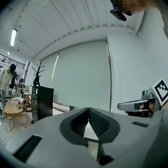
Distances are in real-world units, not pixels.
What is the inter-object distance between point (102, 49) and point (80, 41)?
0.84 metres

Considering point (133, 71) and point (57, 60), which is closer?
point (133, 71)

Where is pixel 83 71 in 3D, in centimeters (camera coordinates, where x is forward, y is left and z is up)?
(119.4, 1.4, 31.9)

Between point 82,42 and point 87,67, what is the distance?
102.5 cm

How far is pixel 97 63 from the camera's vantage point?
1.10m

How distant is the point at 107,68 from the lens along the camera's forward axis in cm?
100.0

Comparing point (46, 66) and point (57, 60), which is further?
point (46, 66)

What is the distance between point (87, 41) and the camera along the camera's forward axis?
1.31 meters

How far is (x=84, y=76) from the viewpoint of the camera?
1162 millimetres

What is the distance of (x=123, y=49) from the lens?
27.69 inches

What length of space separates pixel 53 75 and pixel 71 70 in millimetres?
744

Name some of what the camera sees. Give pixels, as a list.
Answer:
- black cabinet (42,101)
- standing person (3,88)

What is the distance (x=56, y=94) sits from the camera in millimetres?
1386

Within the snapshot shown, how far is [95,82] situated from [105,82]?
218mm

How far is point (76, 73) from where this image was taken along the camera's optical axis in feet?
4.13

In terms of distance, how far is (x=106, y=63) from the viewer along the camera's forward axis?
1.03 m

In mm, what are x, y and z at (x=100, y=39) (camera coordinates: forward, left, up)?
(1168, -493, 1375)

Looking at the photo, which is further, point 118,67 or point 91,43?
point 91,43
